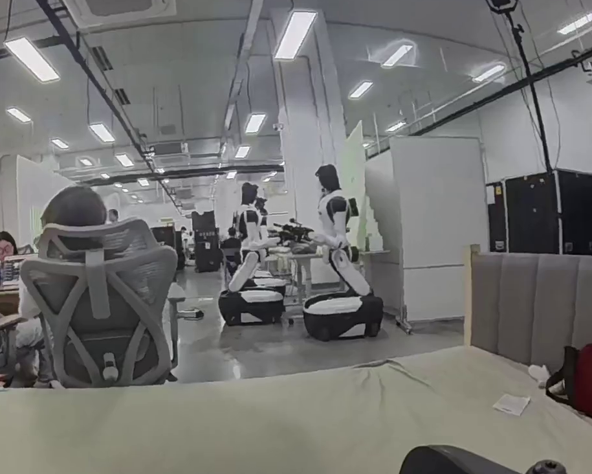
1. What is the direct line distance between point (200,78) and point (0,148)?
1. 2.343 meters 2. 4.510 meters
2
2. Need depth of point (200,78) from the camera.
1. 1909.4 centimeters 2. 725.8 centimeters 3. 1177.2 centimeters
2
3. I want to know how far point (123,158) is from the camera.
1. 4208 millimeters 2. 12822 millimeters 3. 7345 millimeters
3
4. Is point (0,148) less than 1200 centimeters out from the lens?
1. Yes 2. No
1
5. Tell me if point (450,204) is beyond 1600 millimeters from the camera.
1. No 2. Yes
2
